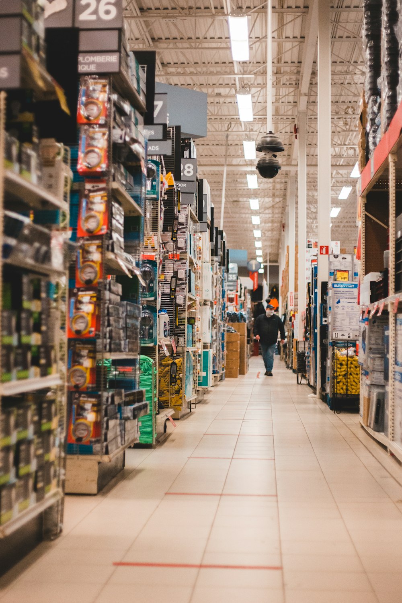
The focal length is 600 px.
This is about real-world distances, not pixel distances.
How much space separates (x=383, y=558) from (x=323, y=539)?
33 centimetres

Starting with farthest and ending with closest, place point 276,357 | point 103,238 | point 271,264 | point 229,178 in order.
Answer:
point 271,264 → point 276,357 → point 229,178 → point 103,238

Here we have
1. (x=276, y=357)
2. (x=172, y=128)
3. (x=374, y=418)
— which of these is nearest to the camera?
(x=374, y=418)

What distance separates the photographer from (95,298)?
12.1ft

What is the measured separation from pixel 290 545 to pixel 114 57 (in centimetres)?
294

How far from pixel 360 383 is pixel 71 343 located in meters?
3.99

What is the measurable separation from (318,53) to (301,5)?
6.47 feet

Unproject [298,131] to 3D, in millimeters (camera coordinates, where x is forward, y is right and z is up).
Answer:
(15578, 2562, 4455)

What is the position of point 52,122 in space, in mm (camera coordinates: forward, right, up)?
(3104, -772, 934)

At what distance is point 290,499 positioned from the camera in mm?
3688

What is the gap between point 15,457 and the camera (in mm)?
2428

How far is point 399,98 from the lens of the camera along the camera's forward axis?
494 centimetres

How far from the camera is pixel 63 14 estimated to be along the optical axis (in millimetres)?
3717

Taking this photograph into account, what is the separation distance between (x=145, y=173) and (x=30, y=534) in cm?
280

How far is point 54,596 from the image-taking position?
2275 millimetres

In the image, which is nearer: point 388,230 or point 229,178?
point 388,230

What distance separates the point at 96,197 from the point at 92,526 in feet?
6.36

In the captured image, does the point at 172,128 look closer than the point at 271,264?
Yes

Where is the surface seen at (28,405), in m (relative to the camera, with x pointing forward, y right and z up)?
(2.52, -0.73, -0.44)

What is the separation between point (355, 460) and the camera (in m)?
4.84

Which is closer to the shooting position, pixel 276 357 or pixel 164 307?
pixel 164 307

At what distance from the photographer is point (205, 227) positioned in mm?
8992

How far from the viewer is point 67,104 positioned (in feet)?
11.8
